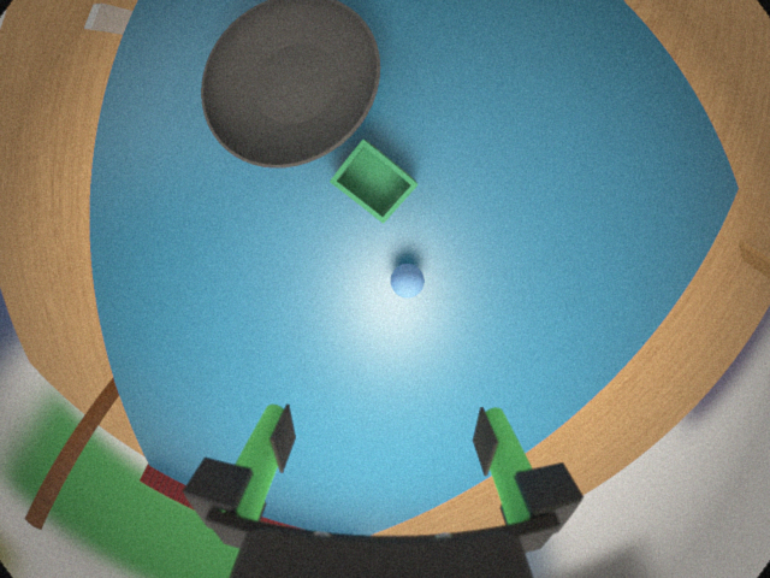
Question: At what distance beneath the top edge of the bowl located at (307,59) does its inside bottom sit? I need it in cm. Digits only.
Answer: 4.4

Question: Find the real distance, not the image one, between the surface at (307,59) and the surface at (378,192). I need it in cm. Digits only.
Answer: 18.1

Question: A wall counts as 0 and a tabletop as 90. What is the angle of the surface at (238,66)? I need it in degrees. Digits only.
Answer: 59

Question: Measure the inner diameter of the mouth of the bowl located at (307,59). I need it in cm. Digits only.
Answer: 19.0

